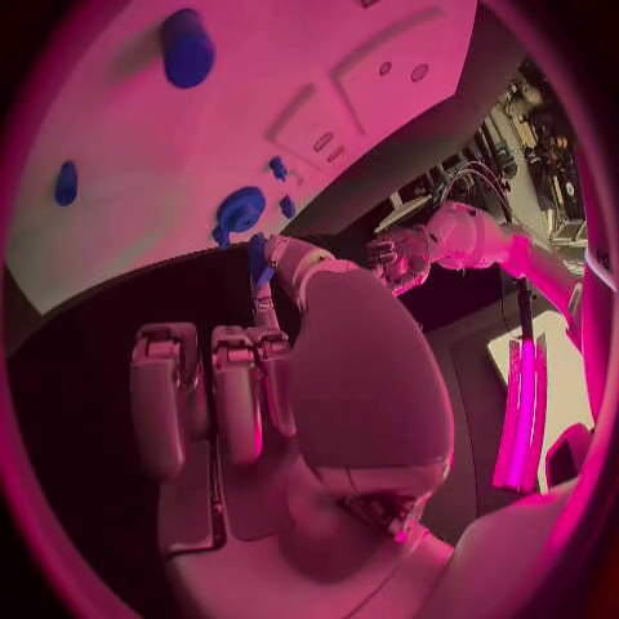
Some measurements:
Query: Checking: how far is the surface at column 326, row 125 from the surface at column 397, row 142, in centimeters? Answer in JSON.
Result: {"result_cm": 18.4}
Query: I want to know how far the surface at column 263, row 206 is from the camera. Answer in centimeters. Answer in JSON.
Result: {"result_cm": 20.0}
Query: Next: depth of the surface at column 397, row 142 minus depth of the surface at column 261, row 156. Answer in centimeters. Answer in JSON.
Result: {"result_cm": 8.1}
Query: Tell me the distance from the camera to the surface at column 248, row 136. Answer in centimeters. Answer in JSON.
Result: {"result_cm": 11.0}
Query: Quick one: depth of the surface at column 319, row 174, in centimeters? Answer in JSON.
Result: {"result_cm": 22.5}
